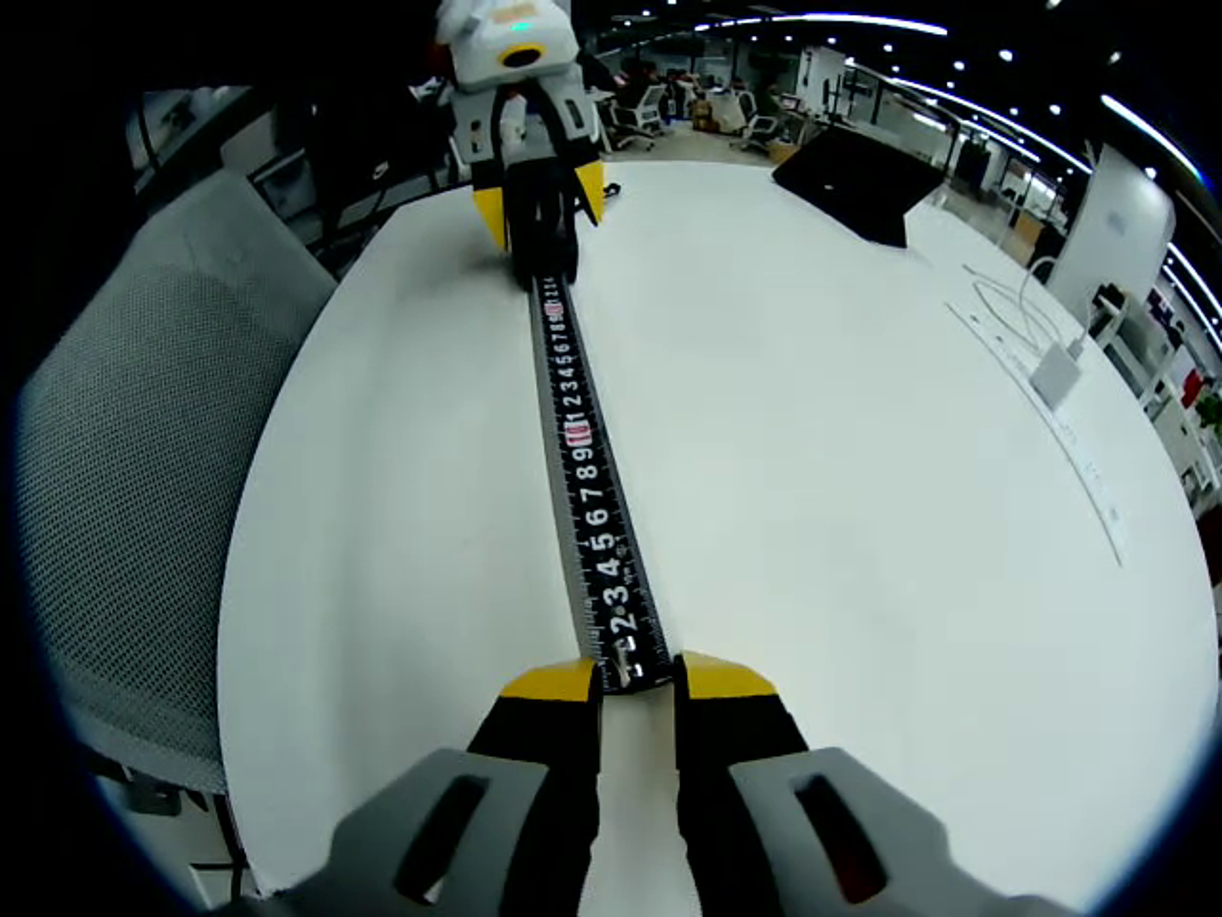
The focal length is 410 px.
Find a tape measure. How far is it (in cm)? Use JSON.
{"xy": [617, 621], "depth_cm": 12.4}
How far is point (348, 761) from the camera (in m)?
0.10
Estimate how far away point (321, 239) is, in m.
0.77
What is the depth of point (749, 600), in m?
0.14
